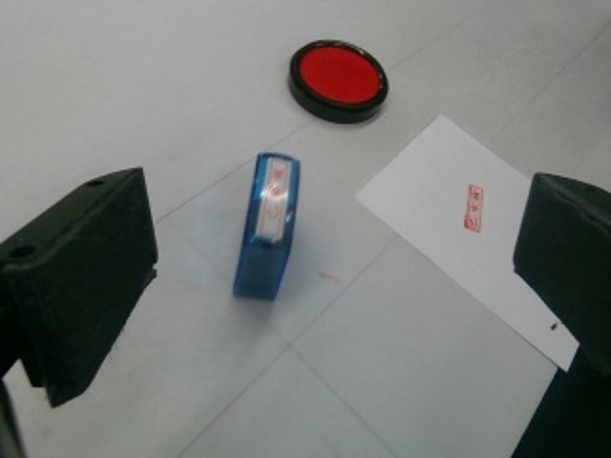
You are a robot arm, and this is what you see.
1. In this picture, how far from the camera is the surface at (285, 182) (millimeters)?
Roughly 181 mm from the viewpoint.
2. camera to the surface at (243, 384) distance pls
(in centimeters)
Depth: 17.9 cm.
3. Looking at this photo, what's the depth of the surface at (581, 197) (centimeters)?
Looks like 7.9 cm.
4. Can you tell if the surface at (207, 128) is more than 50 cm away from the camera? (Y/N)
N
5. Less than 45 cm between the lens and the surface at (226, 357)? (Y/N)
Y
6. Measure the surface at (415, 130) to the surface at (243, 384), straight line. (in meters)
They're about 0.200 m apart.
